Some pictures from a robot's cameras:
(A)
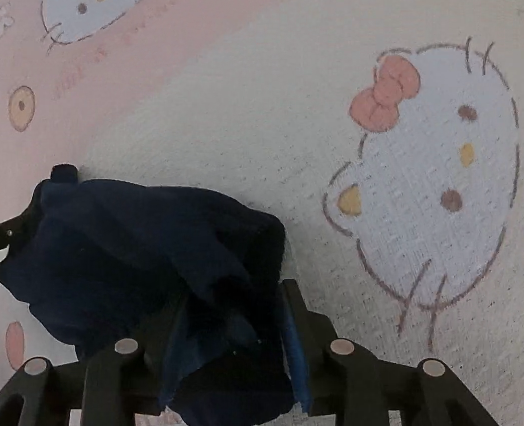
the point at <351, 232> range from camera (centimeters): 16.4
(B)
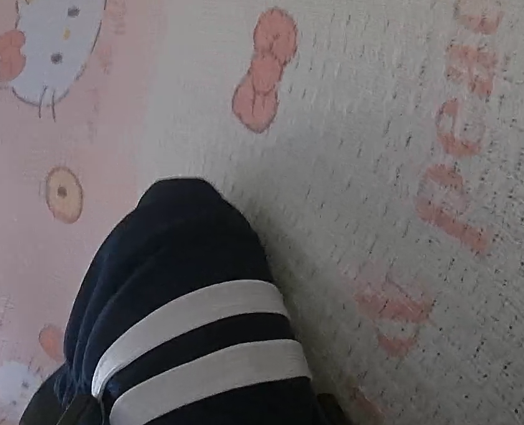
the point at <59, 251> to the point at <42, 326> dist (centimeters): 15.7
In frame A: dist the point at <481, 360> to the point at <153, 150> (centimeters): 27.0
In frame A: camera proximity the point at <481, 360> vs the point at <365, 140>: point at <481, 360>
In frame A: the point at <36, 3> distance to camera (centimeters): 24.4
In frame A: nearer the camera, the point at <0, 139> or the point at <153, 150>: point at <153, 150>
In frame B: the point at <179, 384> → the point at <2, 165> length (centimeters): 47.8
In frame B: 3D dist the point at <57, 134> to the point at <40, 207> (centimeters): 10.8
